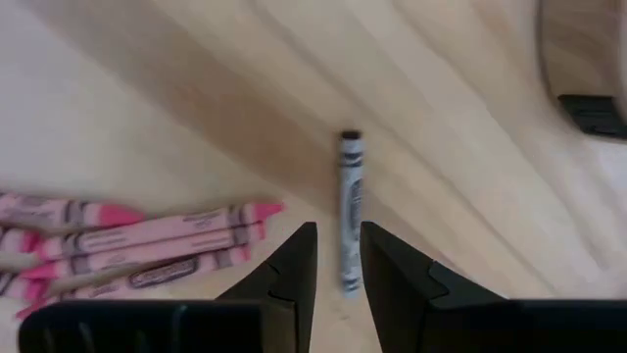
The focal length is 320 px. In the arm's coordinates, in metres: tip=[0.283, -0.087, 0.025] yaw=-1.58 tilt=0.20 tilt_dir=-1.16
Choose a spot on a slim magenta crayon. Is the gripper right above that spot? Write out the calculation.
Slim magenta crayon: at (53, 215)
Going straight down, the gripper lands at: (321, 200)
Offset right in the image ≈ -0.101 m
Offset up in the image ≈ 0.004 m
Image right, in the arm's axes = (cos(yaw), sin(yaw)) = (cos(-1.58), sin(-1.58)) = (-0.009, -1.000)
Image up, in the arm's axes = (-sin(yaw), cos(yaw)) = (1.000, -0.009)
Move = offset right × image right + offset up × image up = -0.101 × (-0.009, -1.000) + 0.004 × (1.000, -0.009) = (0.005, 0.101) m
Target = tip + move = (0.283, -0.087) + (0.005, 0.101) = (0.288, 0.014) m
Distance to move = √(0.005² + 0.101²) = 0.101 m
Lined up (within 0.02 m)? 0.101 ≥ 0.02, so no
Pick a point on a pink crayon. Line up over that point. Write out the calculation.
Pink crayon: at (164, 228)
Going straight down, the gripper lands at: (321, 200)
Offset right in the image ≈ -0.064 m
Offset up in the image ≈ -0.005 m
Image right, in the arm's axes = (cos(yaw), sin(yaw)) = (cos(-1.58), sin(-1.58)) = (-0.009, -1.000)
Image up, in the arm's axes = (-sin(yaw), cos(yaw)) = (1.000, -0.009)
Move = offset right × image right + offset up × image up = -0.064 × (-0.009, -1.000) + (-0.005) × (1.000, -0.009) = (-0.004, 0.064) m
Target = tip + move = (0.283, -0.087) + (-0.004, 0.064) = (0.279, -0.023) m
Distance to move = √((-0.004)² + 0.064²) = 0.064 m
Lined up already (within 0.02 m)? 0.064 ≥ 0.02, so no
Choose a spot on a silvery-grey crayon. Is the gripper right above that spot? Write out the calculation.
Silvery-grey crayon: at (351, 162)
Going straight down, the gripper lands at: (321, 200)
Offset right in the image ≈ 0.011 m
Offset up in the image ≈ 0.018 m
Image right, in the arm's axes = (cos(yaw), sin(yaw)) = (cos(-1.58), sin(-1.58)) = (-0.009, -1.000)
Image up, in the arm's axes = (-sin(yaw), cos(yaw)) = (1.000, -0.009)
Move = offset right × image right + offset up × image up = 0.011 × (-0.009, -1.000) + 0.018 × (1.000, -0.009) = (0.018, -0.011) m
Target = tip + move = (0.283, -0.087) + (0.018, -0.011) = (0.301, -0.098) m
Distance to move = √(0.018² + (-0.011)²) = 0.021 m
Lined up (within 0.02 m)? 0.021 ≥ 0.02, so no
